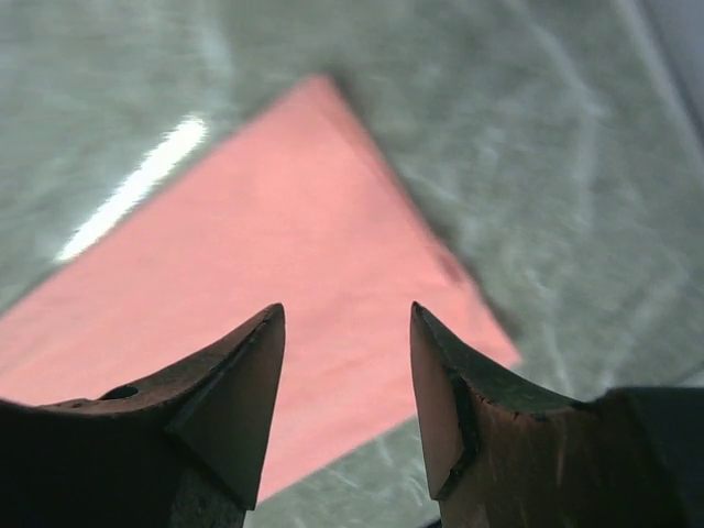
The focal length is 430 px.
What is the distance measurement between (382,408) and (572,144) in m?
0.21

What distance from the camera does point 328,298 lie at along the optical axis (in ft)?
0.85

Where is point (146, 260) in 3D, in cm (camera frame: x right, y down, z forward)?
(-12.0, -0.1, 24.1)

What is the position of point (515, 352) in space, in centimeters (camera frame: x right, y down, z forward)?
(10.4, 6.1, 29.0)

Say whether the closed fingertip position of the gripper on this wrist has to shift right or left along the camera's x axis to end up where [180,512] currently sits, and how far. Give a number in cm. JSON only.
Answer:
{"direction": "left", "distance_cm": 2.5}

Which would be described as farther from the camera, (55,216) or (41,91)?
(55,216)

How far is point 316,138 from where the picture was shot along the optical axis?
21.8 cm

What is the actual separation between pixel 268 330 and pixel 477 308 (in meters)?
0.18

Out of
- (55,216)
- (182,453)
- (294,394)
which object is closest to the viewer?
(182,453)

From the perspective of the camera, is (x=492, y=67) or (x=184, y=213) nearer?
(x=492, y=67)

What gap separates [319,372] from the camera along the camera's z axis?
0.28 metres

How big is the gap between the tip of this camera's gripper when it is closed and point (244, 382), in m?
0.06

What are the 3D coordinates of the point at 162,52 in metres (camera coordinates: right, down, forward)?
(-0.092, -0.097, 0.198)

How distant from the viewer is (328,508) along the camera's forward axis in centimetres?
34.9

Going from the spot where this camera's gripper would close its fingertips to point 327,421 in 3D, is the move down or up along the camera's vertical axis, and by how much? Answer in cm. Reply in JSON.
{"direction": "down", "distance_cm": 9.5}

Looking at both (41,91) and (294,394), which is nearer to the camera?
(41,91)

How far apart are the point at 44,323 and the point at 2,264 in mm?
41

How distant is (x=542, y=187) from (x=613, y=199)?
0.04m

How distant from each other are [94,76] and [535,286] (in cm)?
26.4

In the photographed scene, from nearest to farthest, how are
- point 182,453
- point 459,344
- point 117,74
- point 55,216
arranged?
point 182,453, point 459,344, point 117,74, point 55,216

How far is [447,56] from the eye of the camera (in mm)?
207

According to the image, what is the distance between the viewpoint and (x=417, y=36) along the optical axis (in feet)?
0.66

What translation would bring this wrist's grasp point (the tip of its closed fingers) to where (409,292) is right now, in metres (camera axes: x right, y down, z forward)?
(0.035, 0.000, 0.112)

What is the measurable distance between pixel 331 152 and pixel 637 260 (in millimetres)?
199

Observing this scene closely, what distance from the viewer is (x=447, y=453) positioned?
8.3cm

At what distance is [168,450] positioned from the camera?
0.06 metres

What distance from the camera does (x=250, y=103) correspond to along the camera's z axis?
210 mm
